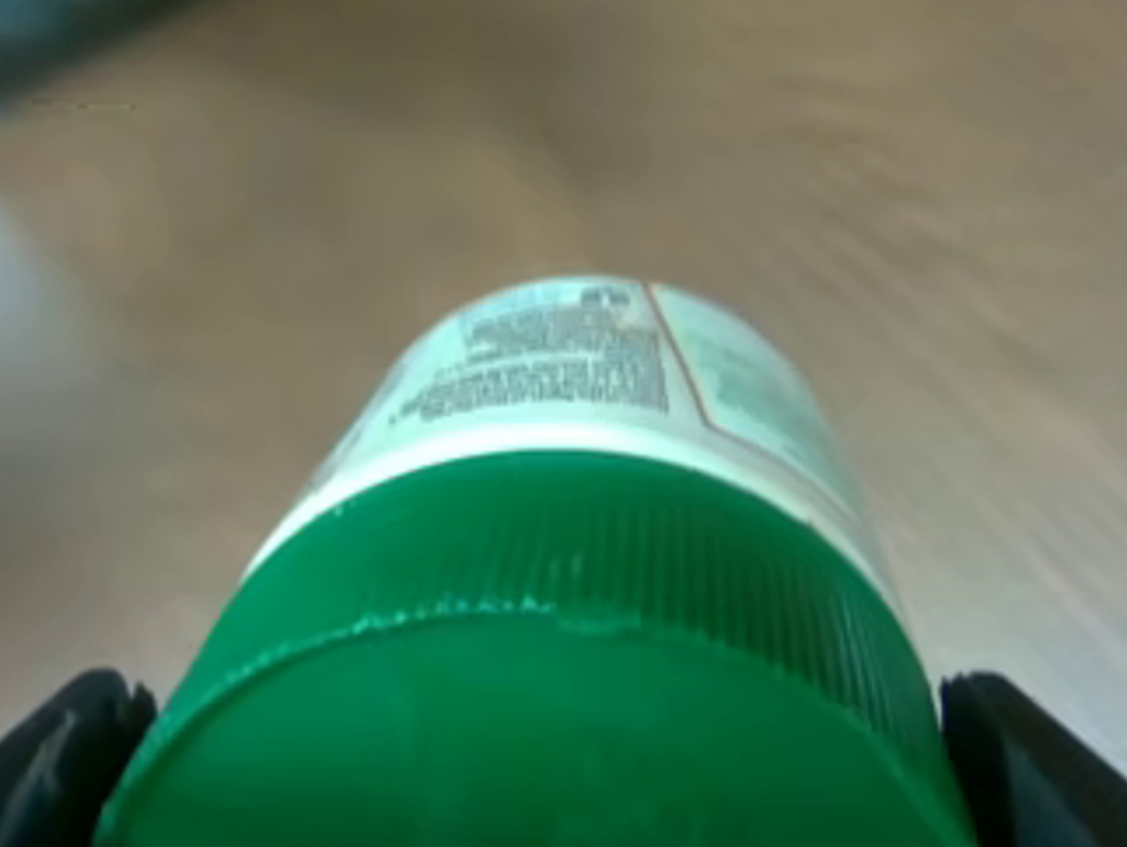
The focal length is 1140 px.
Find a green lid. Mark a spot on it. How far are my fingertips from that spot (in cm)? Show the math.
Where the fingertips would meet: at (571, 737), depth ≈ 9.5 cm
Green lid: at (551, 722), depth ≈ 7.1 cm
Forward = object depth - fingertip depth = 7.1 - 9.5 = -2.4 cm
Right of the fingertips ≈ -0.1 cm
Down from the fingertips ≈ -1.0 cm
Total distance = √(forward² + right² + down²) = √((-2.4)² + (-0.1)² + (-1.0)²) = 2.6 cm
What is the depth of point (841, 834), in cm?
7.2
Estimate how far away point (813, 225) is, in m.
0.432
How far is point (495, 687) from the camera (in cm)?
7.1
